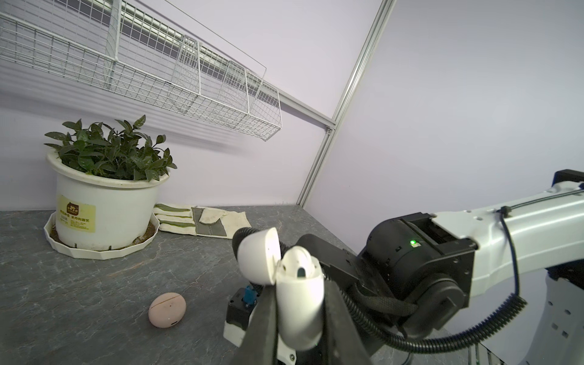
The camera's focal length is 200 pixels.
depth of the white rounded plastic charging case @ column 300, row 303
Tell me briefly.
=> It's about 7.7cm away.
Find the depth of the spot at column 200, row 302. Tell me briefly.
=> The depth is 36.1cm.
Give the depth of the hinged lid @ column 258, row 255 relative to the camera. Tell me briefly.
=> Looks like 8.5cm.
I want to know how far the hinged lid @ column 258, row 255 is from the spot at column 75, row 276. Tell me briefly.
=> Close to 41.2cm.
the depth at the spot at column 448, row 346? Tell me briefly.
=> The camera is 15.3cm from the spot at column 448, row 346.
